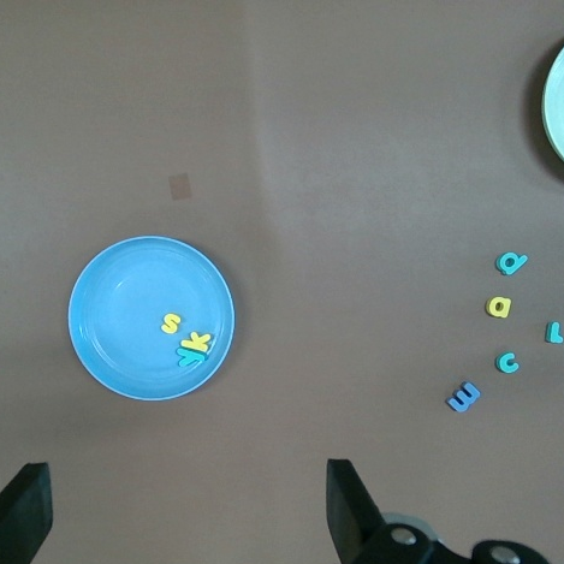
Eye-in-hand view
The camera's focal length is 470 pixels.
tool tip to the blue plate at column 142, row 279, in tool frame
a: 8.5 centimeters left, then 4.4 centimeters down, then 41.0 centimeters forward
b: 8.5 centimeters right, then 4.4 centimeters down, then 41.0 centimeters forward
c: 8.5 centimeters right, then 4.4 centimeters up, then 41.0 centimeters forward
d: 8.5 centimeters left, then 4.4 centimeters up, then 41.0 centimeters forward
d: 8.5 centimeters left, then 4.4 centimeters up, then 41.0 centimeters forward
